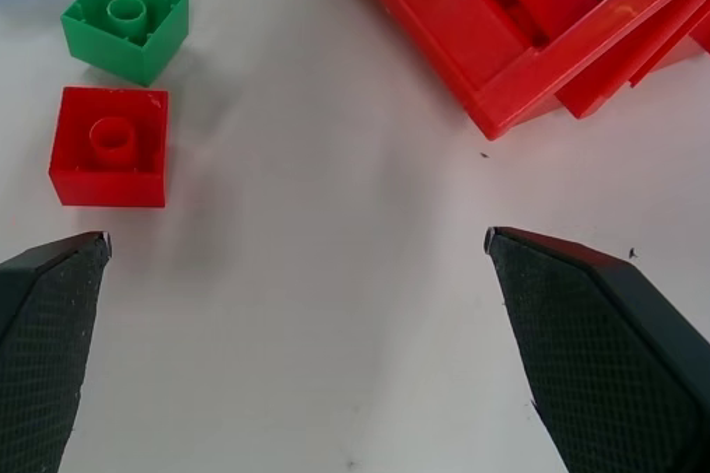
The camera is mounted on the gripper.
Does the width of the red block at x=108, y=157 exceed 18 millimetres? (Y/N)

Y

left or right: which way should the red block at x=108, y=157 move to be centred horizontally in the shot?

Right

